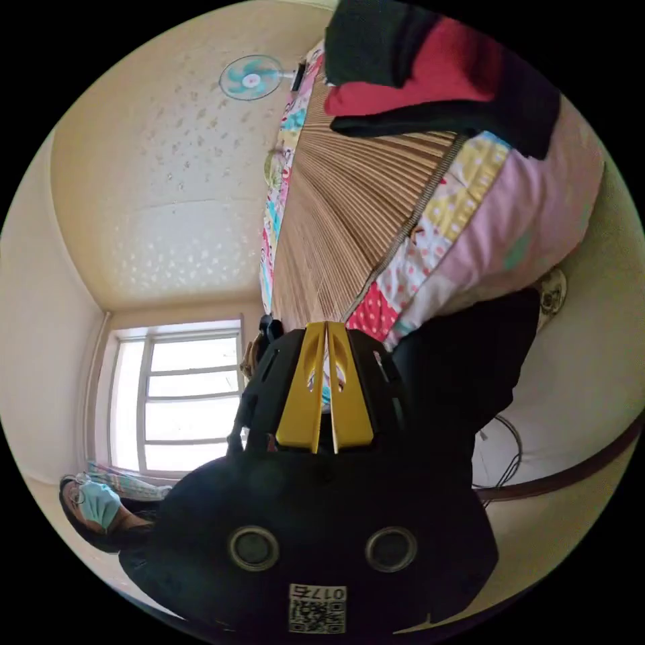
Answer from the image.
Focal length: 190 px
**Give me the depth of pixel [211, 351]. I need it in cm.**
230 cm.

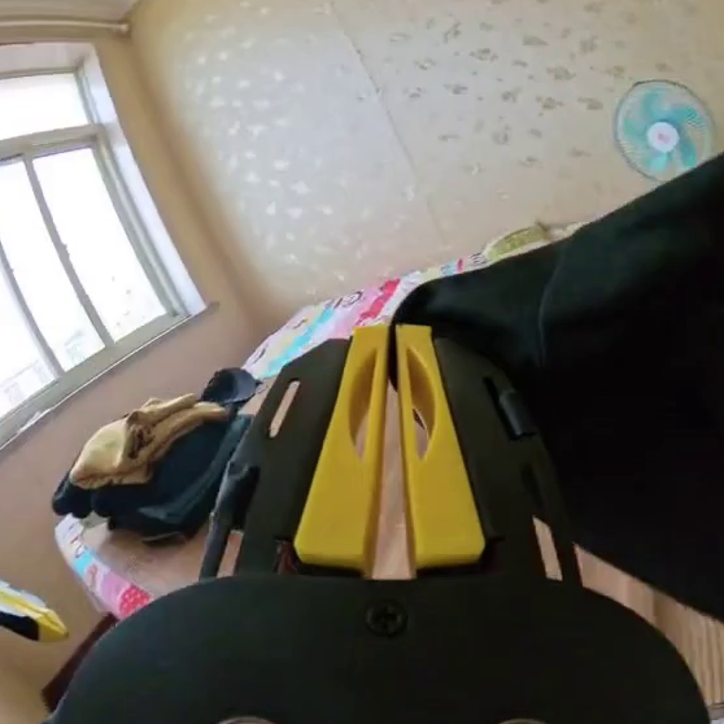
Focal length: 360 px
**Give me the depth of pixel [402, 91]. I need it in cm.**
139 cm.

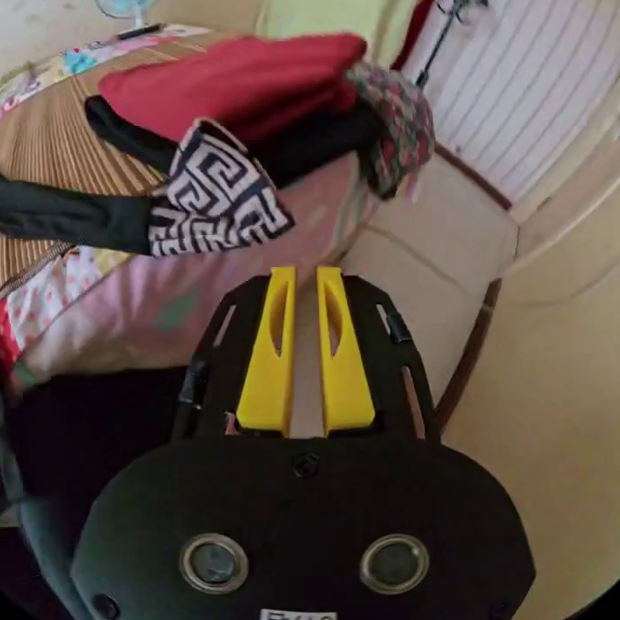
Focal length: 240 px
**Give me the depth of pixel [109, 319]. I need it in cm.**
21 cm.

